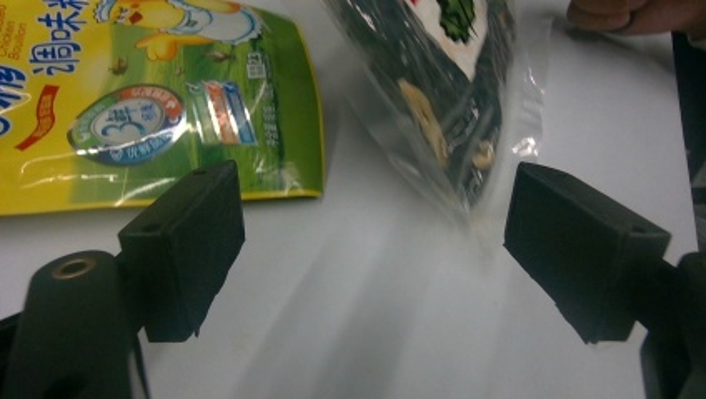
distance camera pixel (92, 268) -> 0.066 meters
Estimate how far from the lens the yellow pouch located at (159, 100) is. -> 0.148 meters
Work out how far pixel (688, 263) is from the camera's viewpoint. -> 0.065 meters
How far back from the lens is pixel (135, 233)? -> 0.067 meters
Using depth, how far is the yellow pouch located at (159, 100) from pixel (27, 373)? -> 0.126 meters
